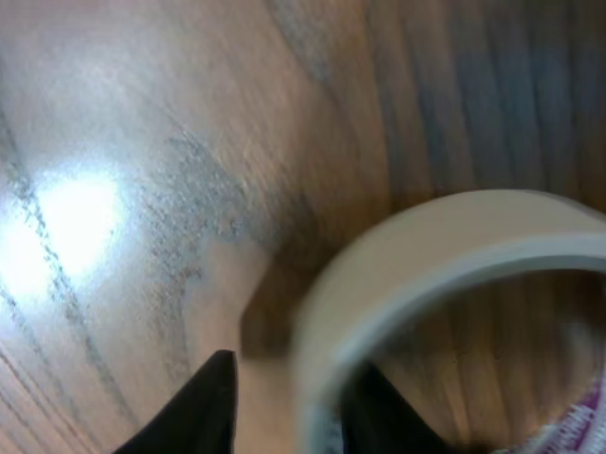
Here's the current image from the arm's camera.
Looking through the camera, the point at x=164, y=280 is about 0.095 meters away.
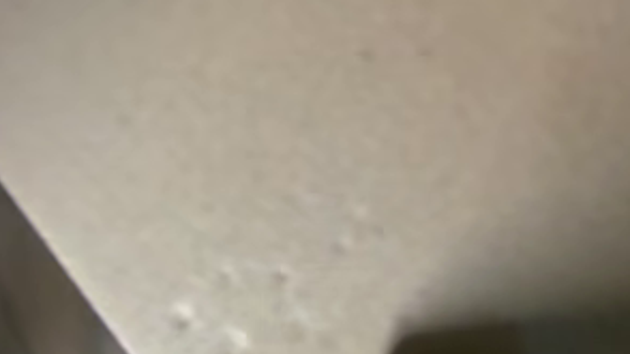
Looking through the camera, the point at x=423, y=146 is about 0.099 meters away.
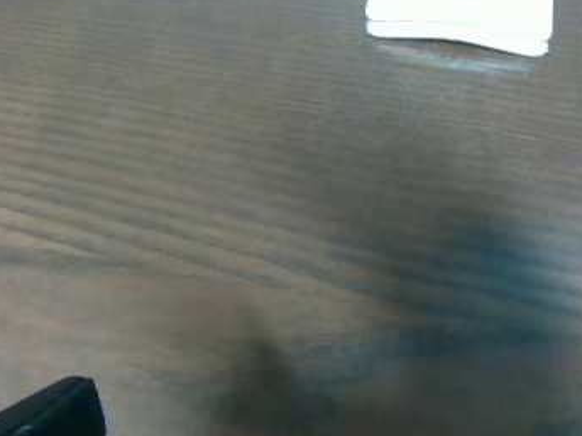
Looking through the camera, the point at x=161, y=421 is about 0.177 meters away.
